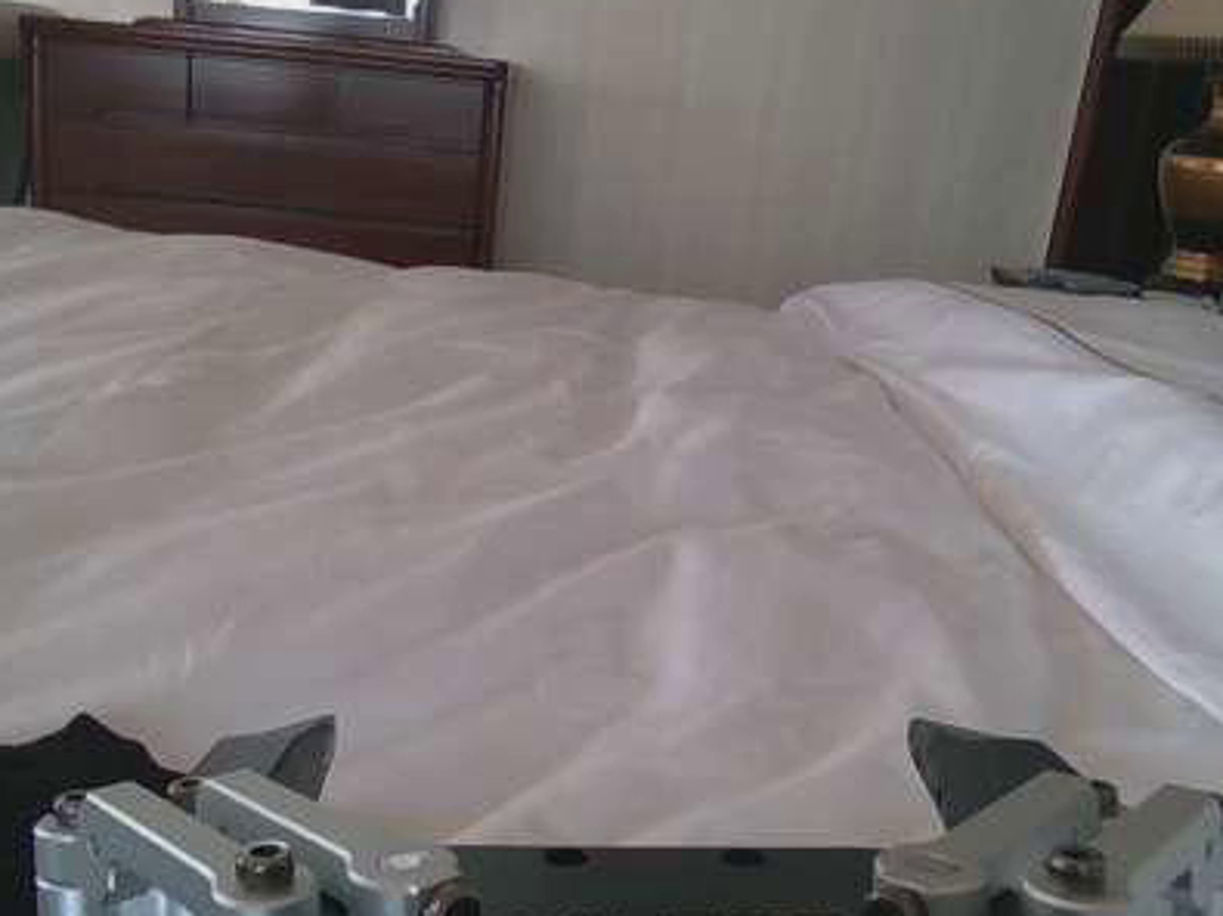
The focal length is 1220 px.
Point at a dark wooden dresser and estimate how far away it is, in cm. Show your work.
Pixel: (171, 128)
Endpoints: (32, 118), (500, 164)
Size in pixels = √((500 - 32)² + (164 - 118)²) = 470 px
Physical size ≈ 113.5 cm
Distance from the camera = focal length · physical size / size in pixels = 1220 · 113.5 / 470 = 294.6 cm
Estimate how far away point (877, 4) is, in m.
3.27
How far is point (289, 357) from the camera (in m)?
1.00
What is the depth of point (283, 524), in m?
0.65
